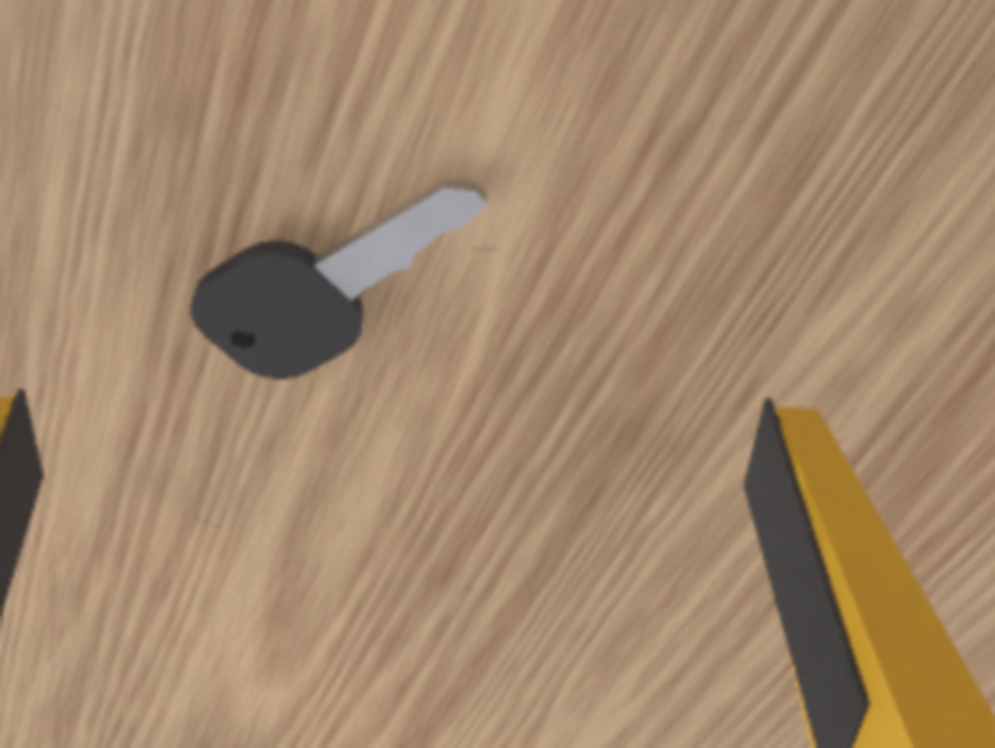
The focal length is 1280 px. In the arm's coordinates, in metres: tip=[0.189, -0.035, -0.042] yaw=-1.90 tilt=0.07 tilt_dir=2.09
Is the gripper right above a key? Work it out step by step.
Key: at (319, 290)
Where the gripper would land: (414, 145)
Error right in the image ~ -0.014 m
Error up in the image ~ -0.025 m
Image right, in the arm's axes = (cos(yaw), sin(yaw)) = (cos(-1.90), sin(-1.90)) = (-0.323, -0.946)
Image up, in the arm's axes = (-sin(yaw), cos(yaw)) = (0.946, -0.323)
Move = error right * image right + error up * image up = -0.014 * (-0.323, -0.946) + (-0.025) * (0.946, -0.323) = (-0.019, 0.021) m
Target = tip + move = (0.189, -0.035) + (-0.019, 0.021) = (0.170, -0.014) m
Distance to move = sqrt((-0.019)**2 + 0.021**2) = 0.028 m
Lined up (within 0.02 m)? 0.028 >= 0.02, so no
